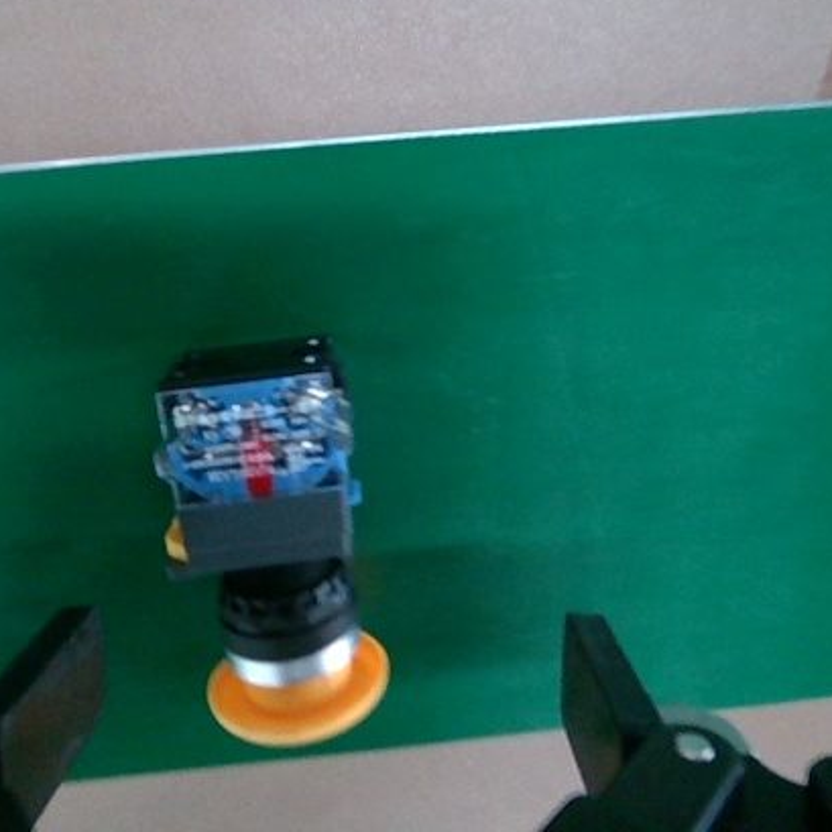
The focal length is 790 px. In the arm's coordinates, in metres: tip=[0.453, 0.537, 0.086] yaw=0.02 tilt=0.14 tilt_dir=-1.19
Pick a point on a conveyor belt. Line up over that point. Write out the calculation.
Conveyor belt: at (651, 385)
Where the gripper would land: (339, 633)
Error right in the image ~ 0.073 m
Error up in the image ~ 0.045 m
Image right, in the arm's axes = (cos(yaw), sin(yaw)) = (cos(0.02), sin(0.02)) = (1.000, 0.020)
Image up, in the arm's axes = (-sin(yaw), cos(yaw)) = (-0.020, 1.000)
Move = error right * image right + error up * image up = 0.073 * (1.000, 0.020) + 0.045 * (-0.020, 1.000) = (0.072, 0.046) m
Goal = tip + move = (0.453, 0.537) + (0.072, 0.046) = (0.525, 0.583) m
Distance to move = sqrt(0.072**2 + 0.046**2) = 0.085 m
Lined up before the move (within 0.02 m)? 0.085 >= 0.02, so no
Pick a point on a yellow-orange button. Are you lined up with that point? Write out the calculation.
Yellow-orange button: at (300, 696)
Where the gripper would land: (339, 633)
Error right in the image ~ -0.008 m
Error up in the image ~ -0.011 m
Image right, in the arm's axes = (cos(yaw), sin(yaw)) = (cos(0.02), sin(0.02)) = (1.000, 0.020)
Image up, in the arm's axes = (-sin(yaw), cos(yaw)) = (-0.020, 1.000)
Move = error right * image right + error up * image up = -0.008 * (1.000, 0.020) + (-0.011) * (-0.020, 1.000) = (-0.008, -0.011) m
Goal = tip + move = (0.453, 0.537) + (-0.008, -0.011) = (0.445, 0.526) m
Distance to move = sqrt((-0.008)**2 + (-0.011)**2) = 0.014 m
Lined up (within 0.02 m)? 0.014 < 0.02, so yes
